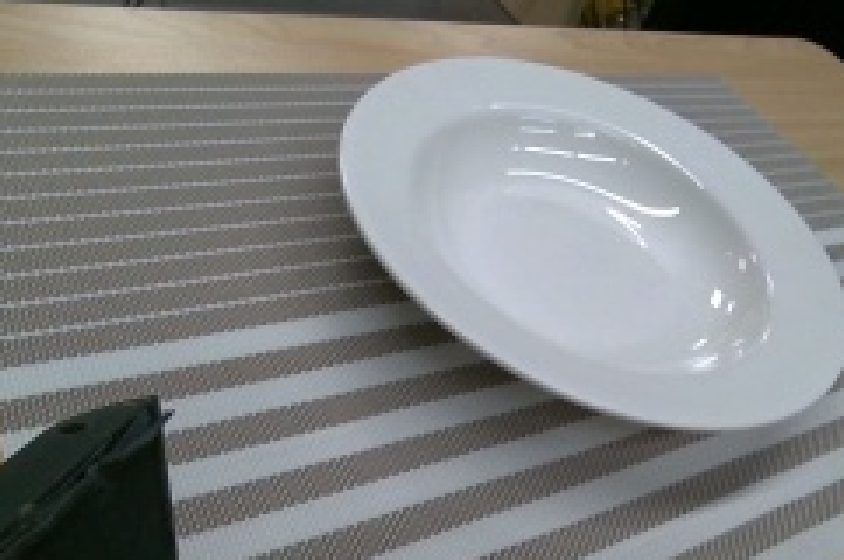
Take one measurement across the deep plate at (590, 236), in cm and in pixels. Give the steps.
Physical span ≈ 20.5 cm
Opposite edges: (351, 113), (840, 373)
Span in pixels = √((840 - 351)² + (373 - 113)²) = 554 px
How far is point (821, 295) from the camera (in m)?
0.308
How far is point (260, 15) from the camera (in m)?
0.386
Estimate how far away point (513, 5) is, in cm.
206.6
